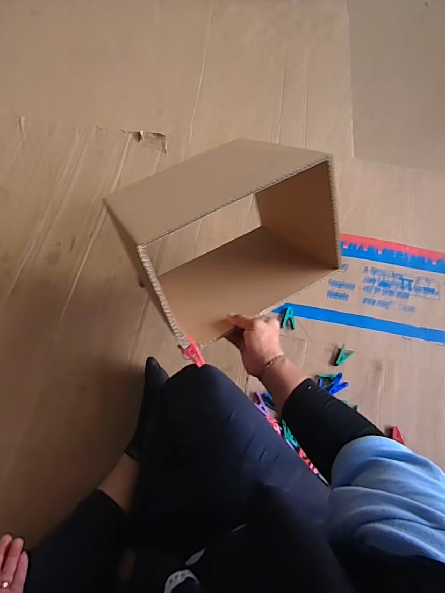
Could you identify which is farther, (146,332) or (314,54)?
(314,54)

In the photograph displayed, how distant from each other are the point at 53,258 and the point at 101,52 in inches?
29.69

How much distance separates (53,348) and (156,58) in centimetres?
97.1

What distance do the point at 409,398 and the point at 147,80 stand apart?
1.143 metres

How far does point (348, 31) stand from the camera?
1.209 meters

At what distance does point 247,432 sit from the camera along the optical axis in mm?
570

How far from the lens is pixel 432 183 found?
0.986 m

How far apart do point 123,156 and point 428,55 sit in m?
1.002

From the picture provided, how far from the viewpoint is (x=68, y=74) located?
115.0cm

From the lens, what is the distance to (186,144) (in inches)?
40.38

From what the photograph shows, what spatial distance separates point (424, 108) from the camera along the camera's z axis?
1114 millimetres

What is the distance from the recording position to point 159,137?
3.374ft

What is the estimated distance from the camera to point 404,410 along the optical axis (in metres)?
0.743

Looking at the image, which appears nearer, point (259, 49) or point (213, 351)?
point (213, 351)

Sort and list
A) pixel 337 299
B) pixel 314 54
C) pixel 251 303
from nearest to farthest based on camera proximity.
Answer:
pixel 251 303 → pixel 337 299 → pixel 314 54

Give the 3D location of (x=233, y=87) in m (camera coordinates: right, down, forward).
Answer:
(0.034, -0.639, 1.124)

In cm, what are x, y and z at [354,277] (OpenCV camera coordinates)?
(31.4, -4.5, 87.4)

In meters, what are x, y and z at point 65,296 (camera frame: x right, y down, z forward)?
(-0.363, -0.001, 0.848)

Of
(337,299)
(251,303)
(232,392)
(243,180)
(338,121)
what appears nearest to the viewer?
(232,392)

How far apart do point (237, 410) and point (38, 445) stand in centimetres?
41.2

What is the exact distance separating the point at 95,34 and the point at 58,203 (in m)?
0.661

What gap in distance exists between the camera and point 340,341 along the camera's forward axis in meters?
0.807

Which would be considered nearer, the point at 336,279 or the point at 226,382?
the point at 226,382
